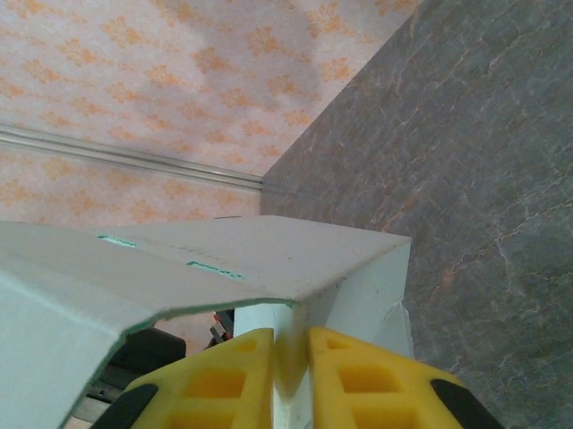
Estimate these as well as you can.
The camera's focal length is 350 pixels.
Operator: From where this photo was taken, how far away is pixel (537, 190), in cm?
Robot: 27.4 cm.
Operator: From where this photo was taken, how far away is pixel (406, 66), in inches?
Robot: 17.6 in.
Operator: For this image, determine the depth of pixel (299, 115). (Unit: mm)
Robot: 670 mm.
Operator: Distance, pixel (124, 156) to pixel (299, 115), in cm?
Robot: 41.8 cm.
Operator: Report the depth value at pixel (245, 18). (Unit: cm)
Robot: 46.8 cm.
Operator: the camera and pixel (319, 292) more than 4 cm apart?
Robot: Yes.
